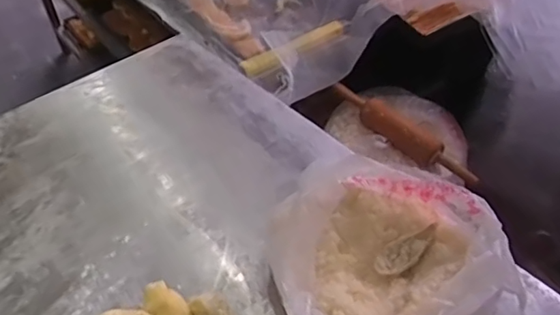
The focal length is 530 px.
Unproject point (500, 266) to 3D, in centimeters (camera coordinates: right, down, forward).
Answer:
(23.3, 11.6, 53.6)

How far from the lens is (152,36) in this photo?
1.638 meters

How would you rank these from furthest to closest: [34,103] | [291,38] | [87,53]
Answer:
[87,53]
[291,38]
[34,103]

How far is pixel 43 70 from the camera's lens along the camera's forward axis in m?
2.218

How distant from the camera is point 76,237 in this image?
28.42 inches

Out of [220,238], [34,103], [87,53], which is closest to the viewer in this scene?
[220,238]

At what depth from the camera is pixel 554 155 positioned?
3.142ft

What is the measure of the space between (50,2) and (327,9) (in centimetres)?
153.7

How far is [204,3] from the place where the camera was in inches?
43.73

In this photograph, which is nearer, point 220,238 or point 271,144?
point 220,238

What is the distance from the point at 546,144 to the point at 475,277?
1.750 ft

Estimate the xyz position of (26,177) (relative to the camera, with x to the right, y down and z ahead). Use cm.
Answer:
(-34.7, 2.8, 79.1)

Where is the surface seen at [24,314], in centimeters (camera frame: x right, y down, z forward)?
(-28.5, 17.8, 64.6)

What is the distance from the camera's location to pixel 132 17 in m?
1.722

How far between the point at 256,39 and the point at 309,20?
0.111 meters

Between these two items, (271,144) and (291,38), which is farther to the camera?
(291,38)

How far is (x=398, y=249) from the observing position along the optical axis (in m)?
0.616

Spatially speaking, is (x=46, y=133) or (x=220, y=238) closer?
(x=220, y=238)

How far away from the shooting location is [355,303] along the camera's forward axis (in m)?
0.571

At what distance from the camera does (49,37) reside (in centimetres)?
236.9

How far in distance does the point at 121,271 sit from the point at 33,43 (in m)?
1.956

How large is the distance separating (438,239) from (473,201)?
6.0cm

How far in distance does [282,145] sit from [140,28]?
39.01 inches
